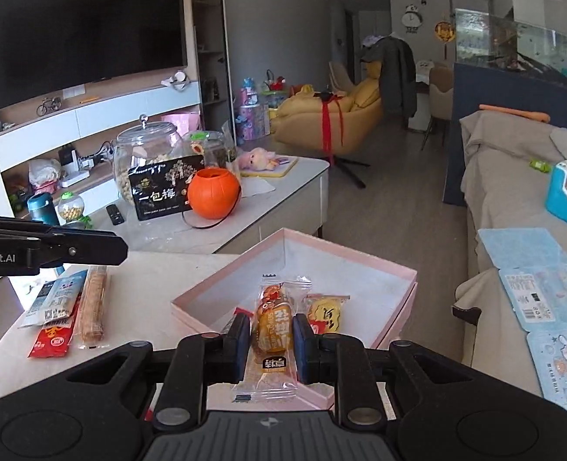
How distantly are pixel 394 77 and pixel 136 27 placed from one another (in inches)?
70.72

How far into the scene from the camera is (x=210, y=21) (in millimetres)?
2406

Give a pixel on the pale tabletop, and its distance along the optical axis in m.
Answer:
(160, 282), 0.460 m

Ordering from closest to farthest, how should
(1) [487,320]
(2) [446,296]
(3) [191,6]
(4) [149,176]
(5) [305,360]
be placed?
(5) [305,360]
(1) [487,320]
(4) [149,176]
(2) [446,296]
(3) [191,6]

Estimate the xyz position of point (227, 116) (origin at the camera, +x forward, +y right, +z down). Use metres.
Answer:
(2.963, -0.533, -1.103)

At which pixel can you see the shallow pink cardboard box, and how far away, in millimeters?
[369,275], 385 millimeters

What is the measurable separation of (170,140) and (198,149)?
4.51 inches

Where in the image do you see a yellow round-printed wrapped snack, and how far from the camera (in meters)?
[328, 312], 0.349 meters

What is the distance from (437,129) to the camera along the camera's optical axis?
11.530 ft

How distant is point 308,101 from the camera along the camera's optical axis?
6.161 feet

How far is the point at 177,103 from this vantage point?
7.664 ft

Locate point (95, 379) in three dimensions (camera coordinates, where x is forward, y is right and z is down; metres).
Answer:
(0.067, -0.048, 0.038)

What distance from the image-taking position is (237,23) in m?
2.860

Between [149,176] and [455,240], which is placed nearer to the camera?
[149,176]

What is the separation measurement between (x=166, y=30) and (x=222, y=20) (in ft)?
2.191

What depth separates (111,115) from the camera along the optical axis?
6.160 ft

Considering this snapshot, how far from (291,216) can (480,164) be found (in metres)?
0.929

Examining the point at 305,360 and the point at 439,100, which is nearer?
the point at 305,360

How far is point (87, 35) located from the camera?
1.541 m

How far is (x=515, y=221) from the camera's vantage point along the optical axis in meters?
0.766
